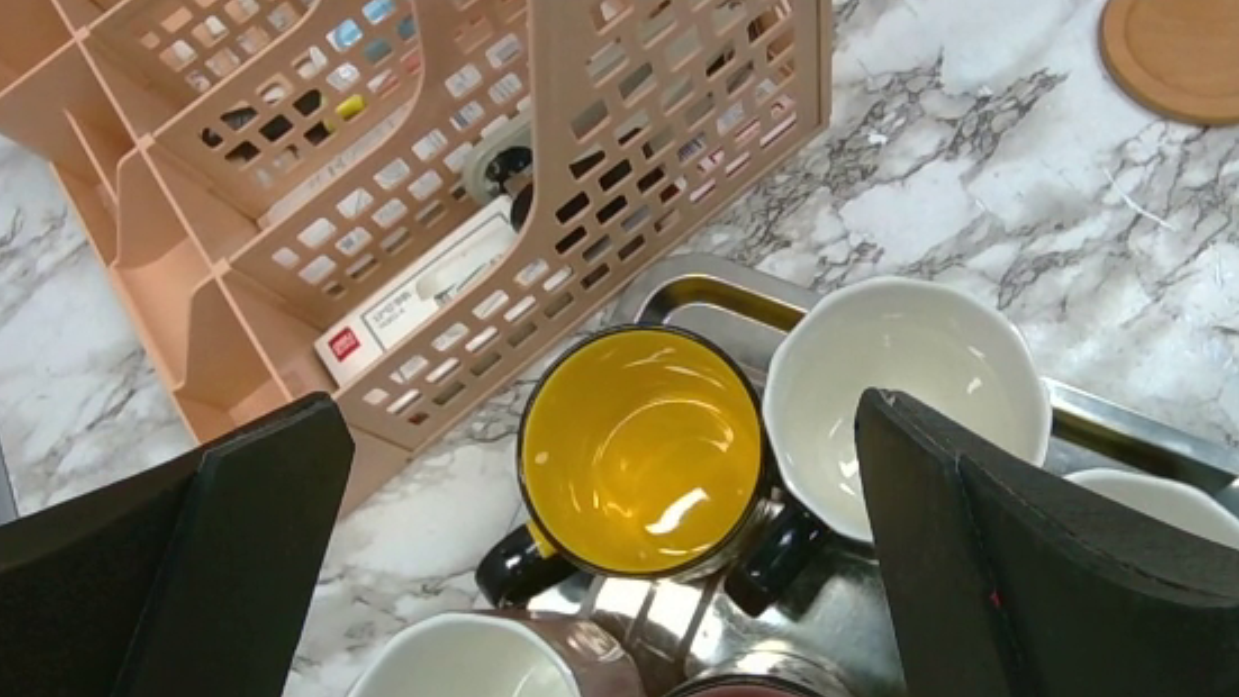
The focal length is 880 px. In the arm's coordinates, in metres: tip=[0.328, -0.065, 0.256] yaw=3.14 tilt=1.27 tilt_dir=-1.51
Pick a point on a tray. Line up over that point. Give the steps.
Tray: pixel (682, 628)
Going straight down, the gripper lands at: (730, 556)
Offset right in the picture ≈ -0.022 m
Offset up in the picture ≈ -0.027 m
Picture right, in the arm's axes = (cos(yaw), sin(yaw)) = (cos(3.14), sin(3.14)) = (-1.000, 0.002)
Picture up, in the arm's axes = (-sin(yaw), cos(yaw)) = (-0.002, -1.000)
Move = offset right * picture right + offset up * picture up = -0.022 * (-1.000, 0.002) + (-0.027) * (-0.002, -1.000) = (0.022, 0.027) m
Target = tip + move = (0.328, -0.065) + (0.022, 0.027) = (0.350, -0.038) m
Distance to move = sqrt(0.022^2 + 0.027^2) = 0.035 m
Lined up to begin with (within 0.02 m)? 0.035 >= 0.02, so no
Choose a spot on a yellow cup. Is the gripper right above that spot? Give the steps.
Yellow cup: pixel (641, 435)
Going straight down, the gripper lands at: (730, 556)
Offset right in the picture ≈ -0.034 m
Offset up in the picture ≈ 0.050 m
Picture right, in the arm's axes = (cos(yaw), sin(yaw)) = (cos(3.14), sin(3.14)) = (-1.000, 0.002)
Picture up, in the arm's axes = (-sin(yaw), cos(yaw)) = (-0.002, -1.000)
Move = offset right * picture right + offset up * picture up = -0.034 * (-1.000, 0.002) + 0.050 * (-0.002, -1.000) = (0.034, -0.050) m
Target = tip + move = (0.328, -0.065) + (0.034, -0.050) = (0.362, -0.115) m
Distance to move = sqrt(0.034^2 + (-0.050)^2) = 0.060 m
Lined up (within 0.02 m)? 0.060 >= 0.02, so no
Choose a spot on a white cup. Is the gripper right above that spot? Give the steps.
White cup: pixel (1170, 502)
Going straight down, the gripper lands at: (730, 556)
Offset right in the picture ≈ 0.133 m
Offset up in the picture ≈ -0.001 m
Picture right, in the arm's axes = (cos(yaw), sin(yaw)) = (cos(3.14), sin(3.14)) = (-1.000, 0.002)
Picture up, in the arm's axes = (-sin(yaw), cos(yaw)) = (-0.002, -1.000)
Move = offset right * picture right + offset up * picture up = 0.133 * (-1.000, 0.002) + (-0.001) * (-0.002, -1.000) = (-0.133, 0.001) m
Target = tip + move = (0.328, -0.065) + (-0.133, 0.001) = (0.195, -0.064) m
Distance to move = sqrt((-0.133)^2 + 0.001^2) = 0.133 m
Lined up (within 0.02 m)? 0.133 >= 0.02, so no
